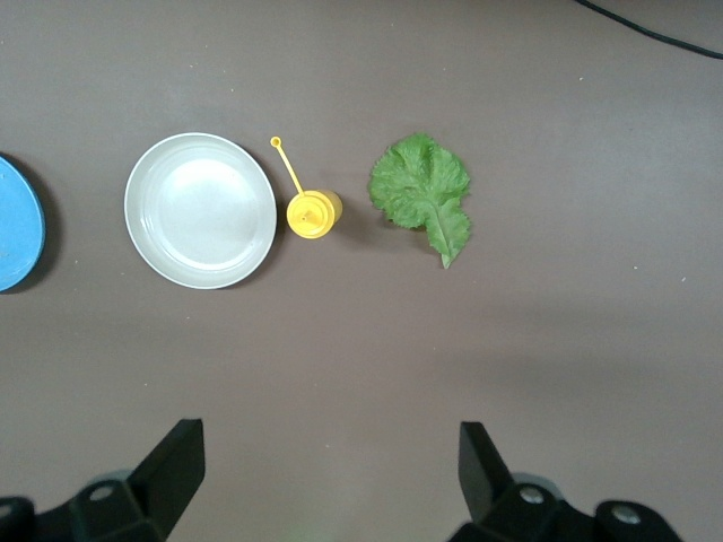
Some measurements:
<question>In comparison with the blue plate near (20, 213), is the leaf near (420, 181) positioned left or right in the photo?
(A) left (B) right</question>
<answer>(B)</answer>
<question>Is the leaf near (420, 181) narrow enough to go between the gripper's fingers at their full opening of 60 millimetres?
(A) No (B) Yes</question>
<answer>(A)</answer>
